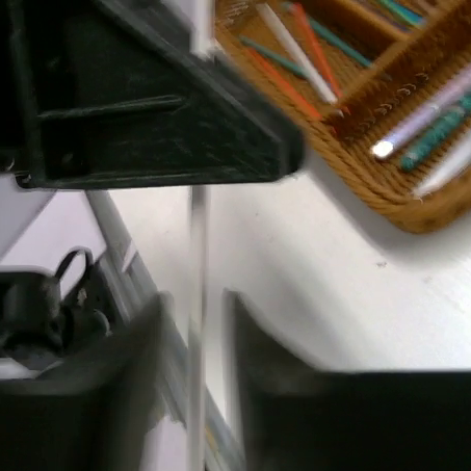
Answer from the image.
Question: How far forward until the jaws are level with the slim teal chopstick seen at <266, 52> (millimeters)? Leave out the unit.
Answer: 394

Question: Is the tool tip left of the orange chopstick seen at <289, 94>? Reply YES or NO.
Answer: YES

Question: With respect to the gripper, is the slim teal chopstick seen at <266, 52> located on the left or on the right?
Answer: right

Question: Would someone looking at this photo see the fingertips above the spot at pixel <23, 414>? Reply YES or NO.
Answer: YES

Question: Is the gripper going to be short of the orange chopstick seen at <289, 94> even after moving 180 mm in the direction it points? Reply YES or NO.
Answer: YES

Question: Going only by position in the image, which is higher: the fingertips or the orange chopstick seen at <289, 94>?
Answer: the orange chopstick seen at <289, 94>

